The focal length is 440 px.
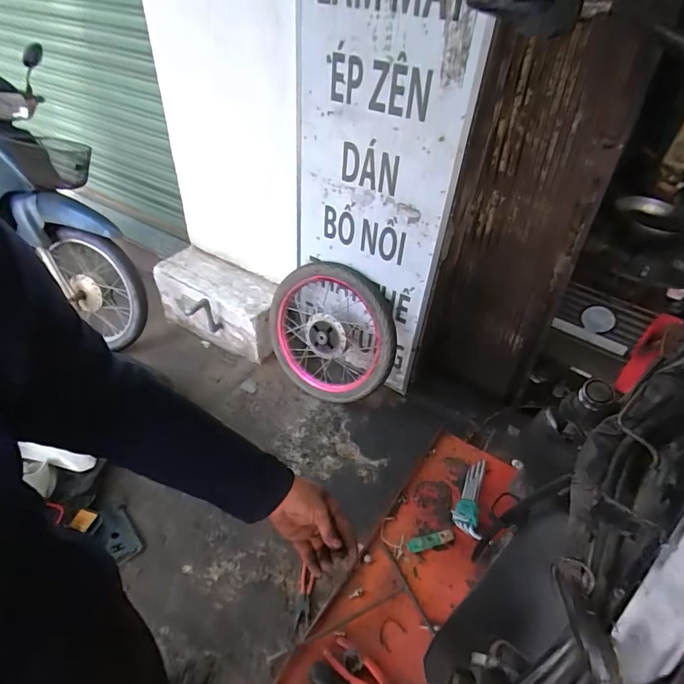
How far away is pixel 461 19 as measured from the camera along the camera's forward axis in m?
0.98

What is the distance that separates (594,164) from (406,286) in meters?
0.62

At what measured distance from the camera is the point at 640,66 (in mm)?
1042

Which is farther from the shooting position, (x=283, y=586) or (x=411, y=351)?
(x=411, y=351)

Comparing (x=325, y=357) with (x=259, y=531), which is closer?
(x=259, y=531)

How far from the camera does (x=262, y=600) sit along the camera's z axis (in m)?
1.23

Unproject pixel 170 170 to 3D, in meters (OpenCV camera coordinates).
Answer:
(-0.771, -0.769, 1.937)

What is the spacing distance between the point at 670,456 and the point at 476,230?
4.146ft

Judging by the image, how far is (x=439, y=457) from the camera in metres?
1.10

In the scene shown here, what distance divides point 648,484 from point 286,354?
1.53m

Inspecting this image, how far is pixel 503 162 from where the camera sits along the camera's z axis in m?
1.33

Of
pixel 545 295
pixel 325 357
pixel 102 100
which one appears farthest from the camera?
pixel 102 100

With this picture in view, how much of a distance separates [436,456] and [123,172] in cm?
203.0

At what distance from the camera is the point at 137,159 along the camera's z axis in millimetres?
2037

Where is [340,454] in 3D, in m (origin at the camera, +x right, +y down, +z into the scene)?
(-0.006, 0.404, 1.598)

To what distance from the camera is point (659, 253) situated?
1.53m

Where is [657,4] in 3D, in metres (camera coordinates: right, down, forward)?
(0.658, -0.705, 0.915)

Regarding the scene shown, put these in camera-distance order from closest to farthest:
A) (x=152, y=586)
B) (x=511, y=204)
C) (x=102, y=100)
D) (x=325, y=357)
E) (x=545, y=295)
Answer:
1. (x=152, y=586)
2. (x=511, y=204)
3. (x=545, y=295)
4. (x=325, y=357)
5. (x=102, y=100)

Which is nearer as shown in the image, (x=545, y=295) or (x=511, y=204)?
(x=511, y=204)

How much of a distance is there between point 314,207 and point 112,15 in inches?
40.29

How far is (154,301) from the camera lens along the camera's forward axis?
2020 millimetres

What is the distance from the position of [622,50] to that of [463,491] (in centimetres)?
111.6

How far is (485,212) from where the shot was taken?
56.50 inches
